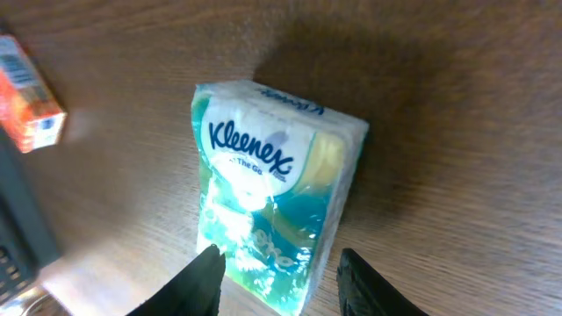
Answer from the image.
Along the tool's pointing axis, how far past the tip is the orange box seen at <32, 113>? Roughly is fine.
Roughly 13cm ahead of the tips.
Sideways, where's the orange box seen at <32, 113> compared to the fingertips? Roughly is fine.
Approximately 18cm to the left.
